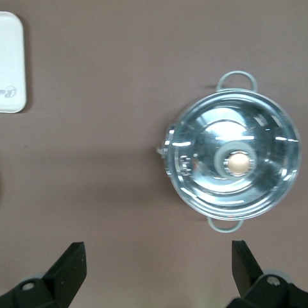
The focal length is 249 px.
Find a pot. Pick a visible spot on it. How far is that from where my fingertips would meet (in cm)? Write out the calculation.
Where the fingertips would meet: pixel (158, 245), depth: about 16.4 cm
Pot: pixel (233, 159), depth: about 40.2 cm
Ahead = object depth - fingertip depth = 40.2 - 16.4 = 23.8 cm
Right of the fingertips: about 10.4 cm
Down from the fingertips: about -5.3 cm
Total distance = sqrt(ahead^2 + right^2 + down^2) = sqrt(23.8^2 + 10.4^2 + (-5.3)^2) = 26.5 cm
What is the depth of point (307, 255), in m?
0.610
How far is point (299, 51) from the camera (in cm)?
54.1
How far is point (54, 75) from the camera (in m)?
0.571
